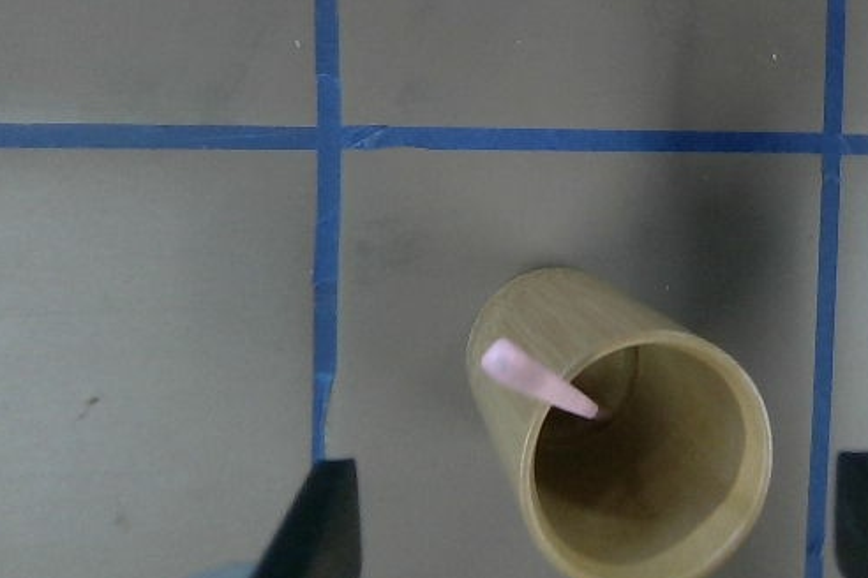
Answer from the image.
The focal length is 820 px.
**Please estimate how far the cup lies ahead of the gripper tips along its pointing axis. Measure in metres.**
0.131 m

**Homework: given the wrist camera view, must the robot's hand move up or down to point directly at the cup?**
down

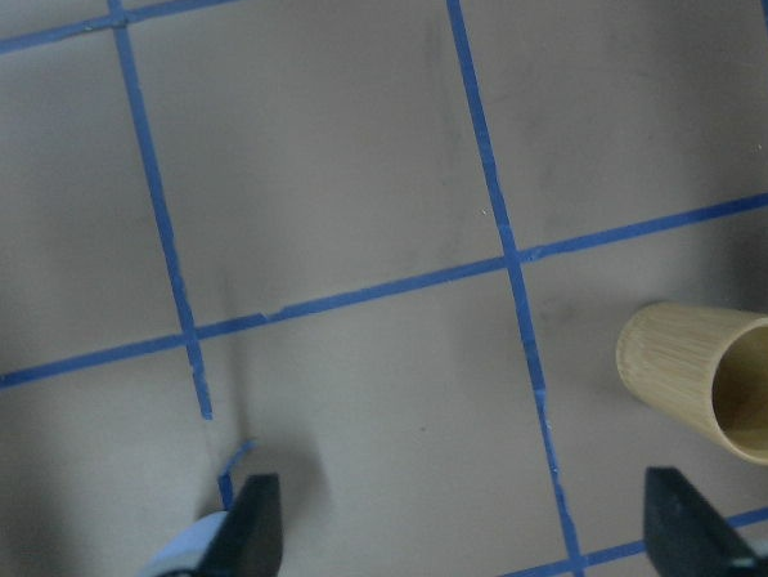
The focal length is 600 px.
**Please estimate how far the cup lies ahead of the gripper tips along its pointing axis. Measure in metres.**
0.255 m

